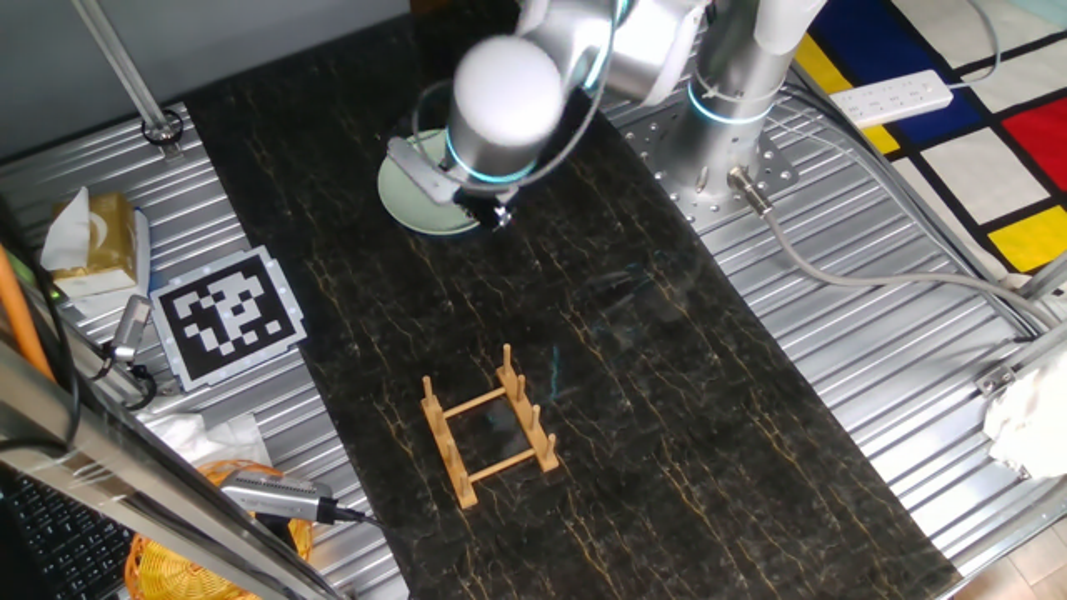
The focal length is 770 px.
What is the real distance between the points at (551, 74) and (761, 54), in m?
0.440
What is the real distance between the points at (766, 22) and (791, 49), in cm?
8.7
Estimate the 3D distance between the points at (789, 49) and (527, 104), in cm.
49.9
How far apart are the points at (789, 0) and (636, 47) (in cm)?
27.4
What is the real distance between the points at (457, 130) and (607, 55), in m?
0.162
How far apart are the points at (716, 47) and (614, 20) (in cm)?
34.1
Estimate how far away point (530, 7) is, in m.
0.693
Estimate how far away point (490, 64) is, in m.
0.630
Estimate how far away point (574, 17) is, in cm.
69.8
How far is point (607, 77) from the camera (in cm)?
73.6
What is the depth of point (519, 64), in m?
0.633
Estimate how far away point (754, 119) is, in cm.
107.7
